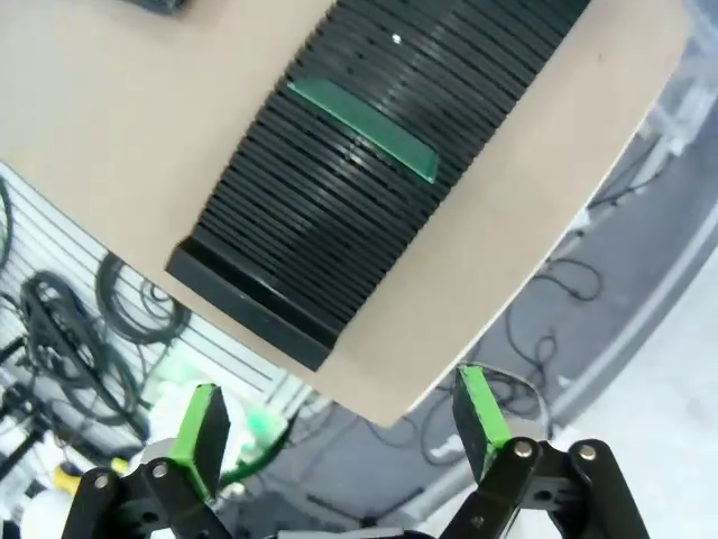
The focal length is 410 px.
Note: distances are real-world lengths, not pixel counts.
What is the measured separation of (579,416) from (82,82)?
1.750 metres

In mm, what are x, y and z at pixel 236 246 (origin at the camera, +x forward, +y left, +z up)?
(370, 116, 31)

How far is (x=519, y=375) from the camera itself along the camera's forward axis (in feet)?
4.850

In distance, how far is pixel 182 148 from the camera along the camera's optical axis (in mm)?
363

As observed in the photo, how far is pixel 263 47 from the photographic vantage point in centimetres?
32.5

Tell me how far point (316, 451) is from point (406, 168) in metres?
1.625

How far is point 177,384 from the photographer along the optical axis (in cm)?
61.1

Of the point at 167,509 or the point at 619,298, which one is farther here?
the point at 619,298

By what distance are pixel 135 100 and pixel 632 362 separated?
1.659m

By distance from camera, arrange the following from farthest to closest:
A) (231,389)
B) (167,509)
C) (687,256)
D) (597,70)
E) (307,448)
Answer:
(307,448)
(687,256)
(231,389)
(597,70)
(167,509)

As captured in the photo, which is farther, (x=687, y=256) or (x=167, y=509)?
(x=687, y=256)

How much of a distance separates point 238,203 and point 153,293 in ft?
0.980

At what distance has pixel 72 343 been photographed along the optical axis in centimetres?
60.8

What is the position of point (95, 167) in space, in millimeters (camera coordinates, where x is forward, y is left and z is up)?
(376, 293, 124)

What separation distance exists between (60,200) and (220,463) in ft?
1.465

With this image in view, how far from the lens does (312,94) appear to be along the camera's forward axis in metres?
0.262

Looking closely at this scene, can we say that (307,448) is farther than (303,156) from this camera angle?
Yes

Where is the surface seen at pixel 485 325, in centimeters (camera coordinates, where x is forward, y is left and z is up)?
(39.6, -12.6, -4.6)

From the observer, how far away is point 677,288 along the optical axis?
4.045 feet

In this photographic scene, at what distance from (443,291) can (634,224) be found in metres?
1.243

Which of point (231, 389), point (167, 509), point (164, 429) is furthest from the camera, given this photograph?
point (231, 389)

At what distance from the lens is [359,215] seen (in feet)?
1.139

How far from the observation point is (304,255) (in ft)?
1.203
